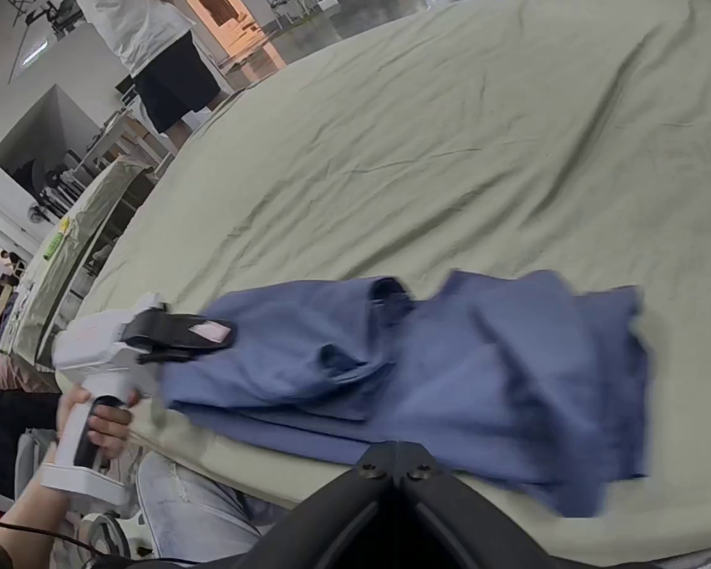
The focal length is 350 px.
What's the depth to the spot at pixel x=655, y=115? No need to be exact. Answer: approximately 27 cm
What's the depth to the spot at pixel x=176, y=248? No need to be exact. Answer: approximately 62 cm
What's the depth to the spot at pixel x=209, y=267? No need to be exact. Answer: approximately 50 cm
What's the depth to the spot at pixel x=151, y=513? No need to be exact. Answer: approximately 34 cm
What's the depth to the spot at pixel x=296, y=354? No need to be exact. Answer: approximately 26 cm
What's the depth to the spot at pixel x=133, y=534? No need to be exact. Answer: approximately 71 cm
